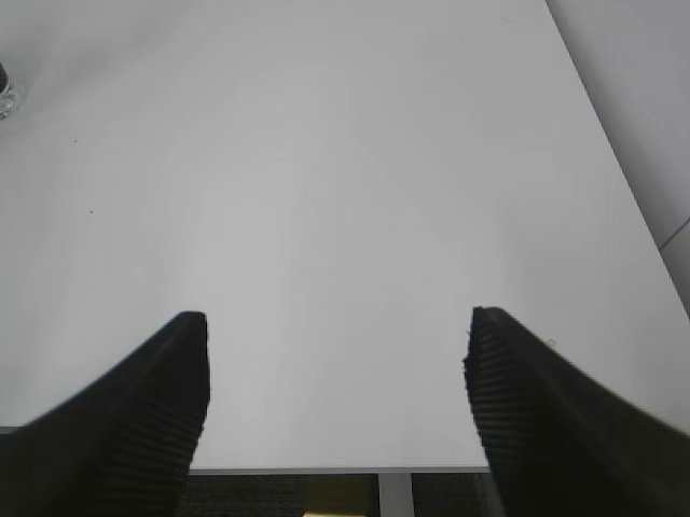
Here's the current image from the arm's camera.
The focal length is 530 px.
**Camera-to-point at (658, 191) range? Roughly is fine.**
About 50 centimetres.

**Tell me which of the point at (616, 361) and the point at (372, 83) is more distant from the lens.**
The point at (372, 83).

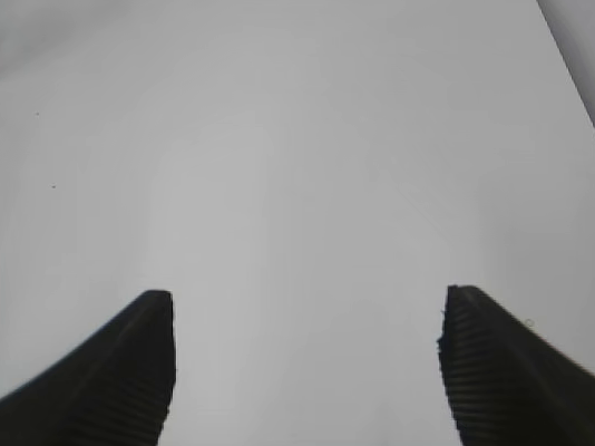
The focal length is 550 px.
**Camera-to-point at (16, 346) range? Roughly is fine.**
About 35 centimetres.

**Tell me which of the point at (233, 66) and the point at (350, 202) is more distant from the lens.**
The point at (233, 66).

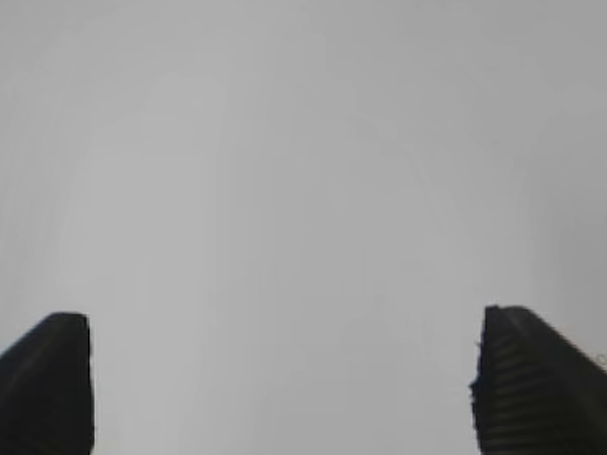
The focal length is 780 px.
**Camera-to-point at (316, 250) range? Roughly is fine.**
About 41 centimetres.

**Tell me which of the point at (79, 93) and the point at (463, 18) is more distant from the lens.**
The point at (463, 18).

